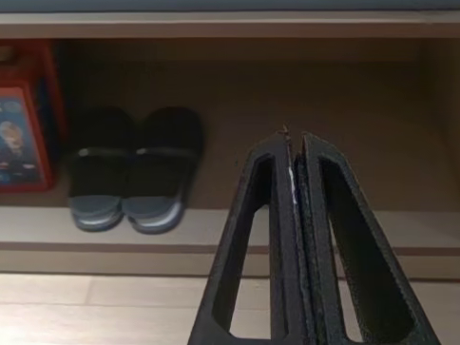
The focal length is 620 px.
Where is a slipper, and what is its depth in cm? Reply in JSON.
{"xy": [159, 175], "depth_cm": 95.3}
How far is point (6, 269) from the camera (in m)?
0.943
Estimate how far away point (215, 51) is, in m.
1.217
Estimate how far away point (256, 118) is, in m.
1.109
